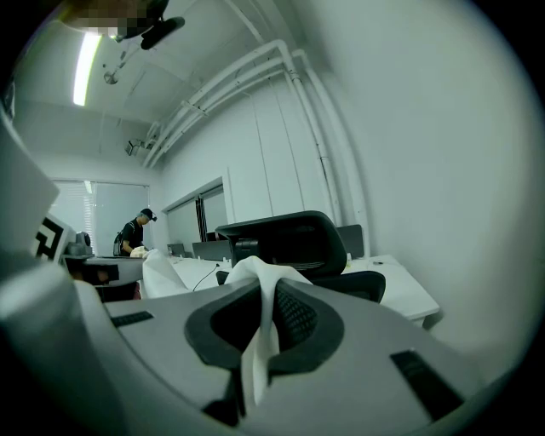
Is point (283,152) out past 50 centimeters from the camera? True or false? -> true
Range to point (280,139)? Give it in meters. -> Maybe 1.135 meters.
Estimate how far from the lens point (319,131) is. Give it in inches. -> Estimated at 36.8 inches.
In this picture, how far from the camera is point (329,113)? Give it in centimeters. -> Maybe 87.8 centimeters.
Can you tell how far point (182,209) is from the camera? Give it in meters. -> I'd say 2.111 meters.
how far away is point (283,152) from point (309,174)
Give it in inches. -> It's about 13.0 inches.
